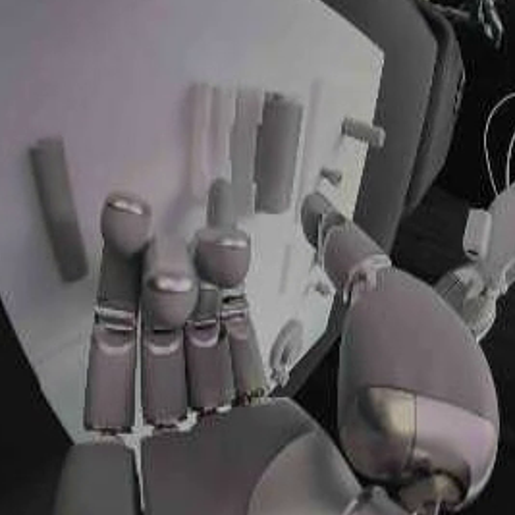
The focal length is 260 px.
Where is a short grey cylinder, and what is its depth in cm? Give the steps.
Location: (278, 135)
Endpoints: (257, 151), (296, 157)
Span in pixels = √((296 - 257)² + (157 - 151)²) = 39 px
True span ≈ 2.4 cm
Distance = focal length · true span / span in pixels = 260 · 2.4 / 39 = 16.0 cm
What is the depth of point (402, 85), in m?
0.375
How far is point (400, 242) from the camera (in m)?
1.573
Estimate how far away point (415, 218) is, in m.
1.779
